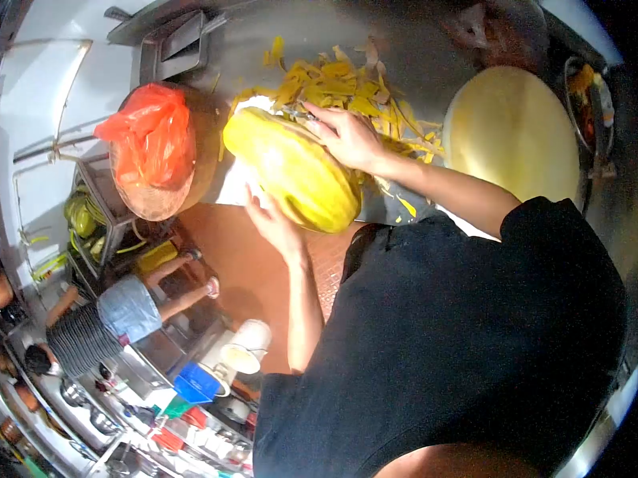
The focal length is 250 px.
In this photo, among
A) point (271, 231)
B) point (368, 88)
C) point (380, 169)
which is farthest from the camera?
point (368, 88)

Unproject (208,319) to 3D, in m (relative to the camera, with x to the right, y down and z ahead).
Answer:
(-1.003, 0.746, 2.011)

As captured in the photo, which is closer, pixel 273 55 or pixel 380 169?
pixel 380 169

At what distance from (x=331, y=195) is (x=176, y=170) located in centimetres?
38.3

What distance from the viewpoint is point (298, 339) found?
425 mm

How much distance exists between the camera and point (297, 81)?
0.477 m

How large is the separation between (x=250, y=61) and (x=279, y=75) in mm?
98

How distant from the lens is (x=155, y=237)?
5.324ft

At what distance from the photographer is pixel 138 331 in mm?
1051

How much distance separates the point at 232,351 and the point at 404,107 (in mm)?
1867

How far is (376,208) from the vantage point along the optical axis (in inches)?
22.32

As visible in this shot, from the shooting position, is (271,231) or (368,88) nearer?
(271,231)

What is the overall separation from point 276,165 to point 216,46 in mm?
457

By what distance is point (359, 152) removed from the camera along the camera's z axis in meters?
0.327

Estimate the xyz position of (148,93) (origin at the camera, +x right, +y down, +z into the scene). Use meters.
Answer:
(-0.381, -0.340, 0.386)

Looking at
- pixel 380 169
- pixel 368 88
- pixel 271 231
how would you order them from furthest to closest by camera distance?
1. pixel 368 88
2. pixel 271 231
3. pixel 380 169

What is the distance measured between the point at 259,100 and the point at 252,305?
162.4cm

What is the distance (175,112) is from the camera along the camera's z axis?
0.387 metres

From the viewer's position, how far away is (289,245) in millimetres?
410

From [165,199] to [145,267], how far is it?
1.527 metres

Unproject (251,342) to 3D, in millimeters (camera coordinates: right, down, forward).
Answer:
(-490, 771, 1656)

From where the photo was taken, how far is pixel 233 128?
1.384ft
